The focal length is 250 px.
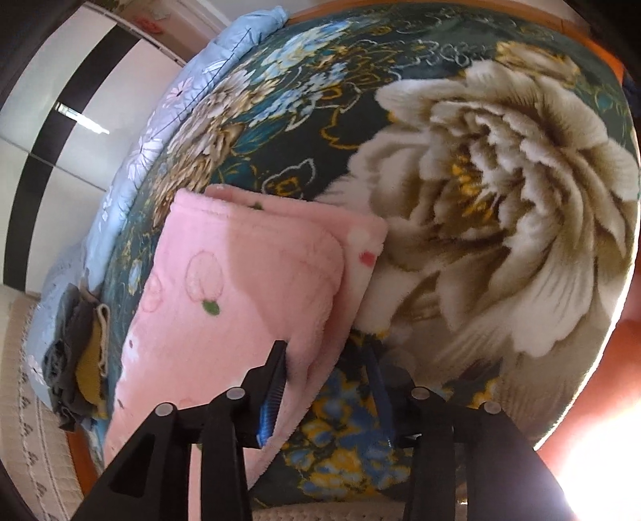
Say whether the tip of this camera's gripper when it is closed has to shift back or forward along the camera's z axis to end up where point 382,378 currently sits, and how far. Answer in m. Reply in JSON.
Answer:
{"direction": "back", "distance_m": 0.042}

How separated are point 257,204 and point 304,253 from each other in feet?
0.20

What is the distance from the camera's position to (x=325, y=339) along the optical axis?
125 mm

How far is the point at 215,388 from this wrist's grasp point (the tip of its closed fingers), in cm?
8.1

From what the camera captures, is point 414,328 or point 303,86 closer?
point 414,328

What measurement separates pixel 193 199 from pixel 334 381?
165mm

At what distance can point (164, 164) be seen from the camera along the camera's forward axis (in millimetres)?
416

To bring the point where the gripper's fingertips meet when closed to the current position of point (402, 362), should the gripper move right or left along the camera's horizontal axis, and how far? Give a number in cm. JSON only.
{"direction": "right", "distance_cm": 3.7}

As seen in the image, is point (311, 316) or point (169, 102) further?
point (169, 102)

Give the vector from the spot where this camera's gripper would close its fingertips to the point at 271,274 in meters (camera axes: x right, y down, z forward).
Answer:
(-0.030, -0.041, 0.002)

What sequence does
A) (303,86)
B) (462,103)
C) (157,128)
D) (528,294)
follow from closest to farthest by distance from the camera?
1. (528,294)
2. (462,103)
3. (303,86)
4. (157,128)

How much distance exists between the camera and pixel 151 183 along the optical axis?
1.407ft

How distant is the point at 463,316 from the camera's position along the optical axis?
0.337 ft

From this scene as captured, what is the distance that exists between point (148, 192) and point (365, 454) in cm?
60.0

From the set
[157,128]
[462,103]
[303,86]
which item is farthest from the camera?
[157,128]

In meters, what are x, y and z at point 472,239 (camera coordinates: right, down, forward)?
(0.074, -0.022, 0.107)

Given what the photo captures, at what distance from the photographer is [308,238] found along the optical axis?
0.12 metres

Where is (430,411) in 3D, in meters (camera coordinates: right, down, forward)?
(0.034, 0.041, 0.066)

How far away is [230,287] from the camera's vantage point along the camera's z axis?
145 millimetres

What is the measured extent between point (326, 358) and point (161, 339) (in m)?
0.15

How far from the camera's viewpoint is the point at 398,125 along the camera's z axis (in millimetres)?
139

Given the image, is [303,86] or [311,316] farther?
[303,86]

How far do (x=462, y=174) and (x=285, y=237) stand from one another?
0.11 meters

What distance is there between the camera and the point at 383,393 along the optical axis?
81 millimetres

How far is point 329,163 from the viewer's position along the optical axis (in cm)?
16.0

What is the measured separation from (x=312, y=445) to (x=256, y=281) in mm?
102

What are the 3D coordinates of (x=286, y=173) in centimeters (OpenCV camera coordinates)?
(-3.1, -8.6, 18.0)
